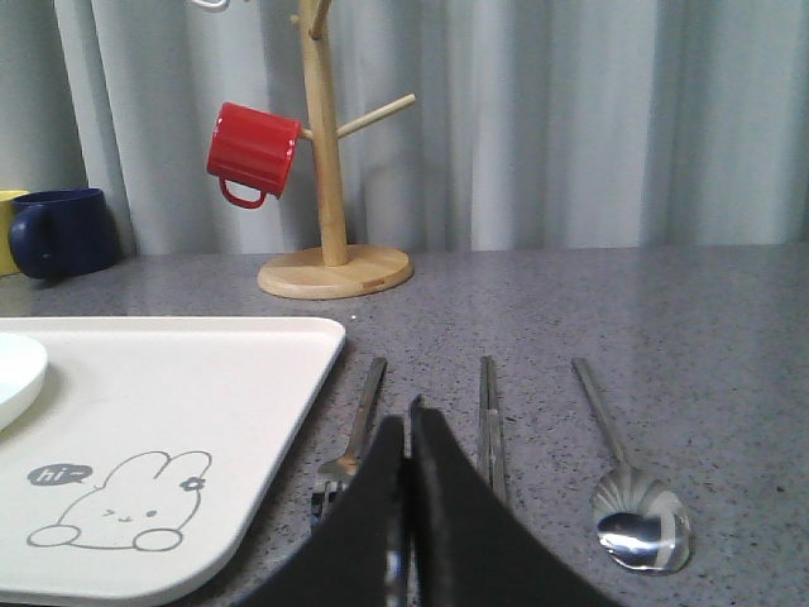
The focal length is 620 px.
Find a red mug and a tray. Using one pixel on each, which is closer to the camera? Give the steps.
Red mug: at (250, 152), depth ≈ 52.1 cm
Tray: at (139, 467), depth ≈ 31.2 cm
Compare the depths: 31.2 < 52.1
Closer to the camera: tray
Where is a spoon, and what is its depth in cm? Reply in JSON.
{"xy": [641, 519], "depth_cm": 25.0}
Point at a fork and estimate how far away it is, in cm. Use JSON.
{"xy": [335, 473], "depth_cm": 26.7}
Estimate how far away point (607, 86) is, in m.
0.612
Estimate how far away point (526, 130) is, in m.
0.632
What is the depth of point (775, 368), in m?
0.382
